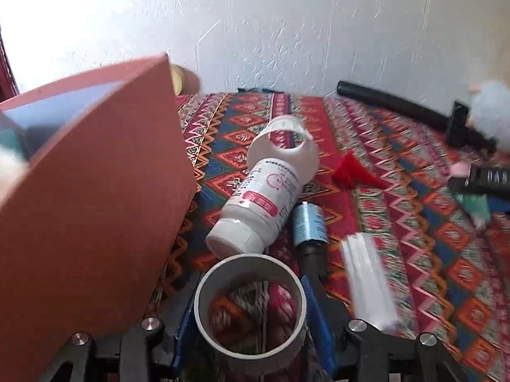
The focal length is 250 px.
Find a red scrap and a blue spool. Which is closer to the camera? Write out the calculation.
Red scrap: pixel (352, 173), depth ≈ 20.6 cm
Blue spool: pixel (308, 225), depth ≈ 15.9 cm
Compare the depths: 15.9 < 20.6
Closer: blue spool
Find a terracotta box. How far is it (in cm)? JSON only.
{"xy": [63, 231], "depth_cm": 7.7}
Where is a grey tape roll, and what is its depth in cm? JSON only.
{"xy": [250, 313], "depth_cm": 13.5}
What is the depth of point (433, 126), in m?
0.29
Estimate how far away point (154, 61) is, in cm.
11.5
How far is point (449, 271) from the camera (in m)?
0.14
